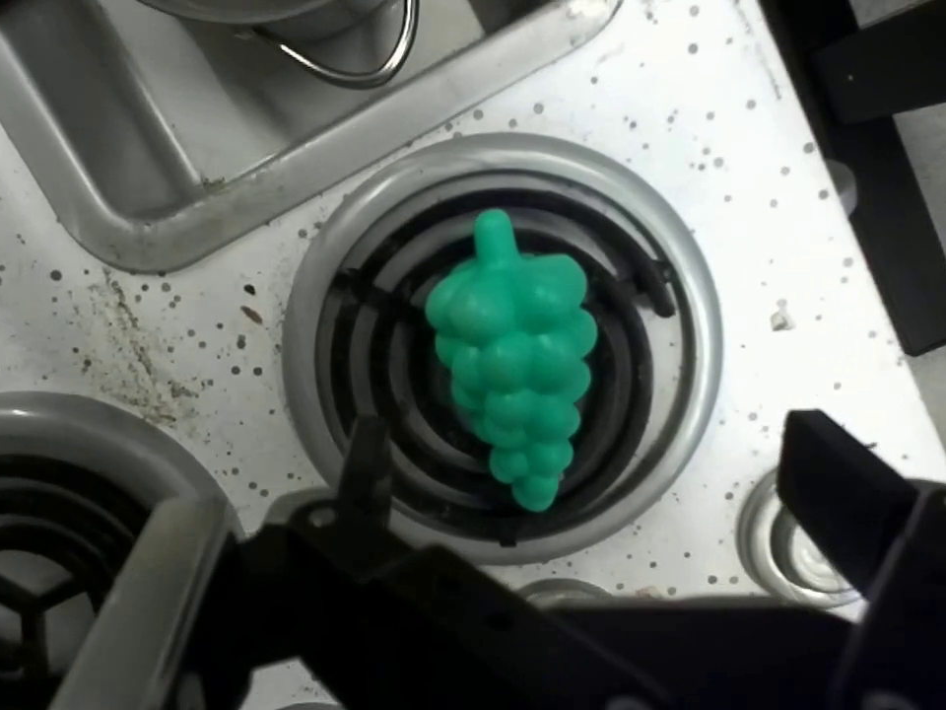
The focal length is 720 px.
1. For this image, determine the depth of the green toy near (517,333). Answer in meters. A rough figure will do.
0.18 meters
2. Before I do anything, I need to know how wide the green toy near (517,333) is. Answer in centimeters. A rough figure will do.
4 centimeters
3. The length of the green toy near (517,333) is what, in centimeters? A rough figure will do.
8 centimeters
